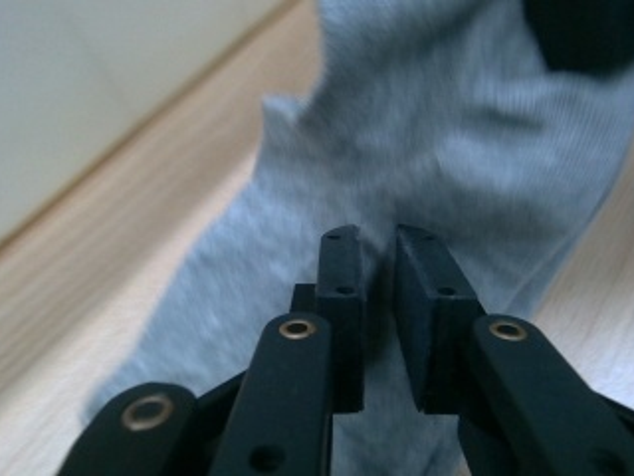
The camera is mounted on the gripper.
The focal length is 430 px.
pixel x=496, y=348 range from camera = 60 millimetres
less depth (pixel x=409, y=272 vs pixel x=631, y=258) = pixel x=409, y=272
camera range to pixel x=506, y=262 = 97 millimetres
